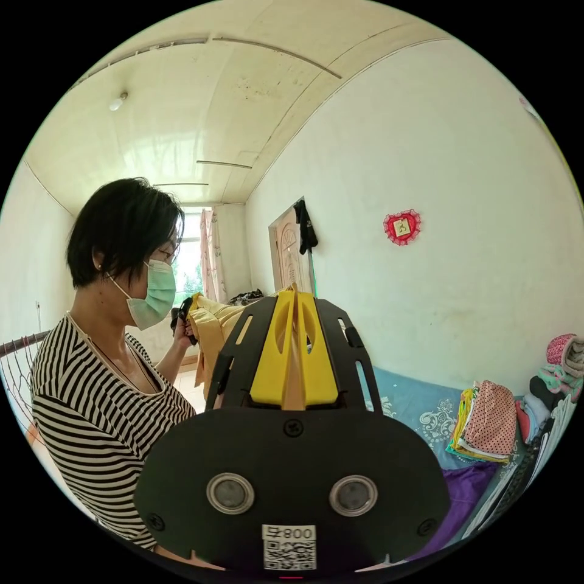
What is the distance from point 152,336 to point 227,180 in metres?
3.467

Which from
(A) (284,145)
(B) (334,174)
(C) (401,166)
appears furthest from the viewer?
(A) (284,145)

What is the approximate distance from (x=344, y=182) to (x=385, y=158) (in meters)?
0.496

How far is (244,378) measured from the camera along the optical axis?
0.064m

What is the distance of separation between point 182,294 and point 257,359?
154.88 inches

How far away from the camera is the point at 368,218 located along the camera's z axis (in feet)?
4.301

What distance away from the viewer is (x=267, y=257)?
305.7 centimetres

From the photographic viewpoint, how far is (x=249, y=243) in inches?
147.14

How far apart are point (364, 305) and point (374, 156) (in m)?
1.379

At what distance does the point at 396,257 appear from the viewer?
1169 mm

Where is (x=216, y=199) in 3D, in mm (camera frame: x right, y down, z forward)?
(-1763, -2269, 3303)

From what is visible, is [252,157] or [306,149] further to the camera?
[252,157]

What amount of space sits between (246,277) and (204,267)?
3.167 feet

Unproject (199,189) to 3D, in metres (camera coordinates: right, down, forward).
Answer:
(-1.918, -2.233, 2.780)

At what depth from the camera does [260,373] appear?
0.219 feet

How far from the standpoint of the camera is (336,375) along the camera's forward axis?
0.066 metres

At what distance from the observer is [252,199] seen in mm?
3402

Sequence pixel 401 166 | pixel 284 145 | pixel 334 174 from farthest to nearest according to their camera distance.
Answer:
pixel 284 145
pixel 334 174
pixel 401 166

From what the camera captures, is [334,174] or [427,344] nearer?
[427,344]

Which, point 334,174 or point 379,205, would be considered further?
point 334,174

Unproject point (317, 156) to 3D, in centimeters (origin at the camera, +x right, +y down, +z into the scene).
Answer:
(30.4, -171.3, 162.2)

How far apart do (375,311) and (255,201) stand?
325.3 centimetres

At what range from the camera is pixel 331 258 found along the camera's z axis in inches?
69.87
